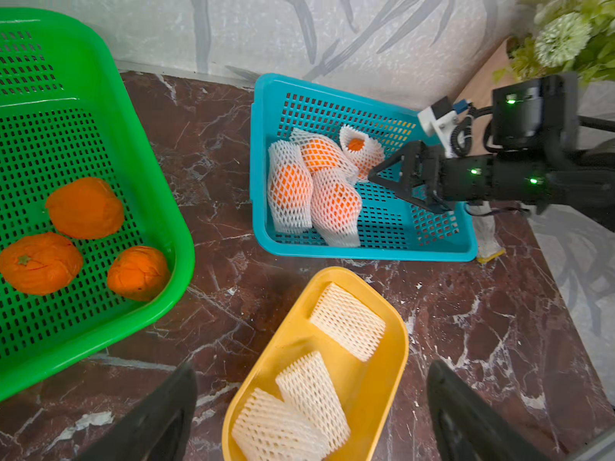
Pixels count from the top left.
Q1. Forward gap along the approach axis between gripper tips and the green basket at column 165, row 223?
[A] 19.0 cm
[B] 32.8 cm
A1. [A]

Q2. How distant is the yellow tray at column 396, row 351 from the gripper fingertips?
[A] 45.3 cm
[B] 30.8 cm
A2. [B]

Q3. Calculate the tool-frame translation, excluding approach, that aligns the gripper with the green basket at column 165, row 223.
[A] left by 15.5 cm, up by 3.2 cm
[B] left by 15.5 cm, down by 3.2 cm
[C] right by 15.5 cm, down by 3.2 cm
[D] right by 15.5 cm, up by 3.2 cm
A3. [B]

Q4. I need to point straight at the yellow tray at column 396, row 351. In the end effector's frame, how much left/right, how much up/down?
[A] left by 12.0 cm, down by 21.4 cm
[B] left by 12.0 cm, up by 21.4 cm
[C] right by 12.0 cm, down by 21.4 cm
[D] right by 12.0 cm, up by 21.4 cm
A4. [C]

